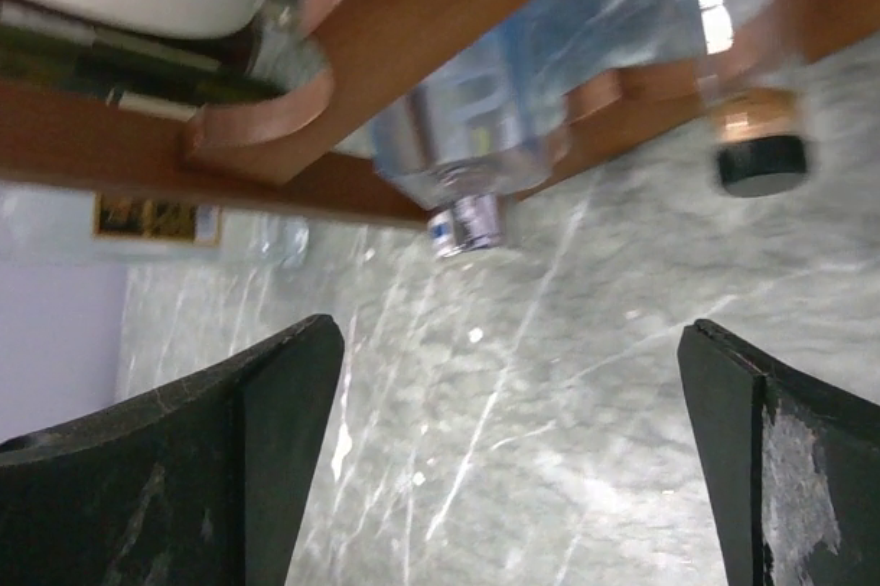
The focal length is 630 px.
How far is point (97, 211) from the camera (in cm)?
35.8
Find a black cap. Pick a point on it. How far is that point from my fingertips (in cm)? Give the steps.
Where the fingertips would meet: at (509, 332), depth ≈ 14.9 cm
Black cap: at (762, 163), depth ≈ 17.9 cm
Forward = object depth − fingertip depth = 17.9 − 14.9 = 3.0 cm
Right of the fingertips ≈ 7.1 cm
Down from the fingertips ≈ -4.4 cm
Distance = √(forward² + right² + down²) = √(3.0² + 7.1² + (-4.4)²) = 8.9 cm
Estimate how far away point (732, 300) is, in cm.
23.8
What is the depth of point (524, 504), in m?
0.301
